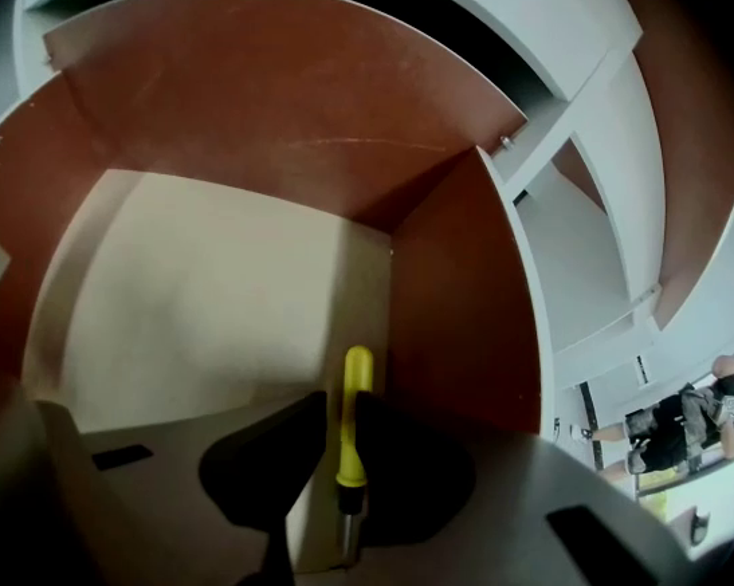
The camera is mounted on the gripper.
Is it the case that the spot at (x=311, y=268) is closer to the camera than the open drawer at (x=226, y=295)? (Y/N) N
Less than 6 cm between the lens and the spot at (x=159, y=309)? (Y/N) N
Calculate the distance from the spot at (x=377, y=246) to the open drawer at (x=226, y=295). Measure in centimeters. About 11.9 cm apart.
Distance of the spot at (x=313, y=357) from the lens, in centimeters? Its depth is about 12.0 cm.
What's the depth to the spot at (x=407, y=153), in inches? Close to 4.1 in.
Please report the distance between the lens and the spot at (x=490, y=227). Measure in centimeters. Around 8.3 cm.
